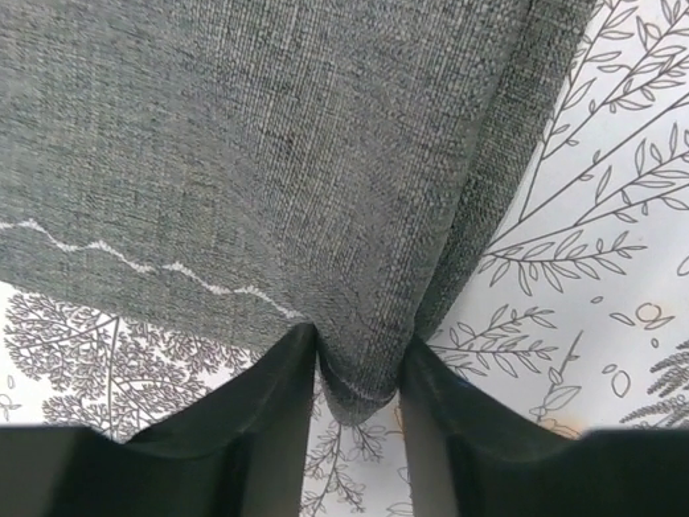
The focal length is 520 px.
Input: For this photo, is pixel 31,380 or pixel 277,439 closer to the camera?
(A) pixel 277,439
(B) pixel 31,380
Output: A
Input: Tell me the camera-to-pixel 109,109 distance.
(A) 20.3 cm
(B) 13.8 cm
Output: B
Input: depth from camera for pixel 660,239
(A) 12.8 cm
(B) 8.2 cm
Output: A
